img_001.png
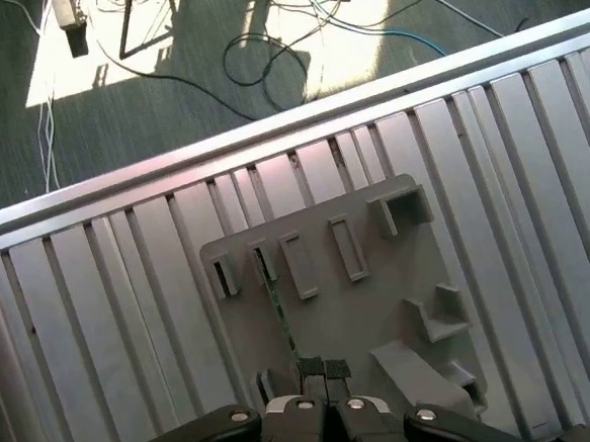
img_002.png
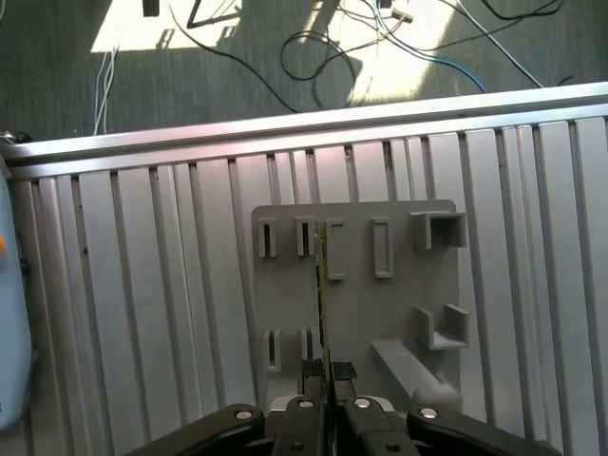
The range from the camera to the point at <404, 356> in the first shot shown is 13 inches.
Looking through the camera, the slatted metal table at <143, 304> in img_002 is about 15 inches away.
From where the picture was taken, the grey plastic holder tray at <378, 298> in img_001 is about 14 inches away.
